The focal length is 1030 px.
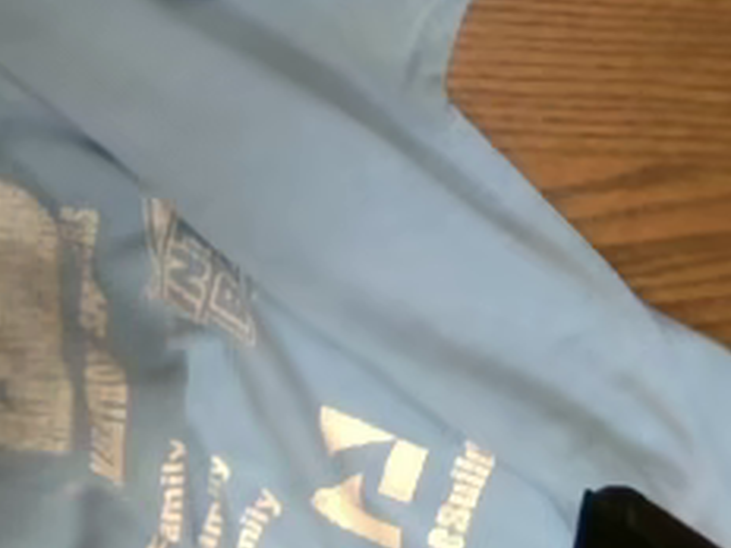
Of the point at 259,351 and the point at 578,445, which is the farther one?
the point at 578,445

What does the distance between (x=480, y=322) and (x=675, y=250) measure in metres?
0.073

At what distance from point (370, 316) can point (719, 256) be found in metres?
0.124

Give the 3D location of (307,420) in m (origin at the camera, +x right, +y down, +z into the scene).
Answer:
(-0.020, 0.047, 0.339)

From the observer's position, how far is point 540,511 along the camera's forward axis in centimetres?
36.7

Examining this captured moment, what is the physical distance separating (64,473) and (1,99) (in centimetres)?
11.9

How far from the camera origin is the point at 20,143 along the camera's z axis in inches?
11.75

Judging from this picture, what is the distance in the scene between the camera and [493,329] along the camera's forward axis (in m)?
0.350

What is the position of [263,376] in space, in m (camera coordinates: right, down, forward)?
(-0.034, 0.032, 0.333)

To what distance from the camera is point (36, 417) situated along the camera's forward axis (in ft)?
1.036

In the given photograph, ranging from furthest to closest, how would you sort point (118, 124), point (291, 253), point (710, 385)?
point (710, 385), point (291, 253), point (118, 124)

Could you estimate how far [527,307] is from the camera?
352 mm

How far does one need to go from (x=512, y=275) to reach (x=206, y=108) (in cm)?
11.6

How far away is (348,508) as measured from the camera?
349 mm

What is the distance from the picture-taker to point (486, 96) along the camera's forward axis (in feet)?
1.104

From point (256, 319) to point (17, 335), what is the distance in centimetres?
7.5

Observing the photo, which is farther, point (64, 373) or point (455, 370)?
point (455, 370)

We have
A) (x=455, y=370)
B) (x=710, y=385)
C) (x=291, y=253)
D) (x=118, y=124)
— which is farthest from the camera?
(x=710, y=385)

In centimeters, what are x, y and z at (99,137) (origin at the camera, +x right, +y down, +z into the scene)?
(-8.1, -4.2, 30.3)

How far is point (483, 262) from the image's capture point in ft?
1.132

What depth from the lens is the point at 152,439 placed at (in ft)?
1.072

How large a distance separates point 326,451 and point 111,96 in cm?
13.4

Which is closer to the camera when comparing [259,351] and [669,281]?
[259,351]
